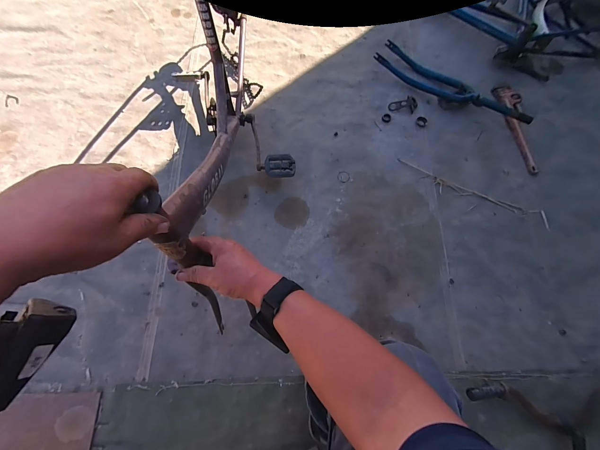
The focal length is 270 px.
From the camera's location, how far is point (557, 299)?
0.813 metres

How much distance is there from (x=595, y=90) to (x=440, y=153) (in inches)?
30.44

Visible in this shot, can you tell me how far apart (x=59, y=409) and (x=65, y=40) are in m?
1.169

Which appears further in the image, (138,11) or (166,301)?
(138,11)

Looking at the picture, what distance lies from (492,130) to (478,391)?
2.844 feet

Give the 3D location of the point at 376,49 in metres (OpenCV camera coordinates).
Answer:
(0.305, -0.701, 1.069)

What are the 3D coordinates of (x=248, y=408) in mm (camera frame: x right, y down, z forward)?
(-130, 465, 678)

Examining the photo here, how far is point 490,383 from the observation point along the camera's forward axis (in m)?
0.691

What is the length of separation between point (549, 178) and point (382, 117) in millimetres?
691

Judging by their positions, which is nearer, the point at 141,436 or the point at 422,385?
the point at 422,385

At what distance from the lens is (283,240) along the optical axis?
812mm

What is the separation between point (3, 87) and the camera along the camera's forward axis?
885mm

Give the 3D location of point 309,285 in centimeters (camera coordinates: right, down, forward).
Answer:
(2.7, 17.7, 77.9)

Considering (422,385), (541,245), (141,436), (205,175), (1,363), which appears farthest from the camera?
(541,245)

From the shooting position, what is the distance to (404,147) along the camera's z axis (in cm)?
95.5

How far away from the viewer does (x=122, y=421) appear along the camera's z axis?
65.5 cm

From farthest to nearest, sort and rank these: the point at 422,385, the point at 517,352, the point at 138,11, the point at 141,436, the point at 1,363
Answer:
the point at 138,11, the point at 517,352, the point at 141,436, the point at 422,385, the point at 1,363

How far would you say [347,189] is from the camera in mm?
883

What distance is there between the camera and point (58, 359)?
2.199 feet

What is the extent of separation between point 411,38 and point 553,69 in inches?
23.35

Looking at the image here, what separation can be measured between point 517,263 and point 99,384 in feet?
4.054

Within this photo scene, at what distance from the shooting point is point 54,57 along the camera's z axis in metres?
0.928
